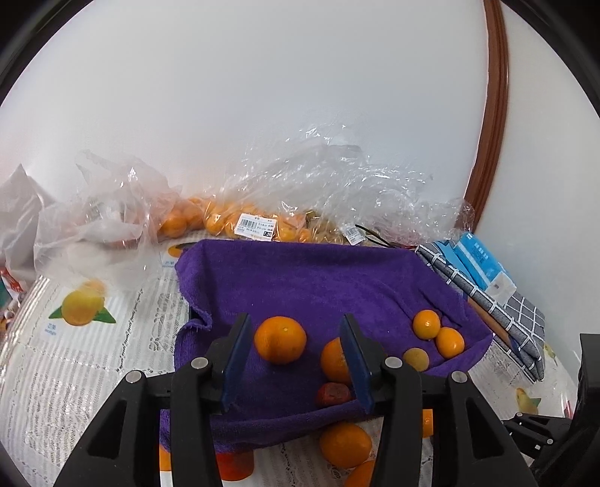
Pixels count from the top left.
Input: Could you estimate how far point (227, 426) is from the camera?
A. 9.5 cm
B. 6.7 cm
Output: A
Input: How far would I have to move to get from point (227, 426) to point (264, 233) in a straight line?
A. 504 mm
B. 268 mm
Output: B
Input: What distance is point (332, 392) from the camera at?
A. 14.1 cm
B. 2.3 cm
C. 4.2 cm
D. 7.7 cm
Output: A
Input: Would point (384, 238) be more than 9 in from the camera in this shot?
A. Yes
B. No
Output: A
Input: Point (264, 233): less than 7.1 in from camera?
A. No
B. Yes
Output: A
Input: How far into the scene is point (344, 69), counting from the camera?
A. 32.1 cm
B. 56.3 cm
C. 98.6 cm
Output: A
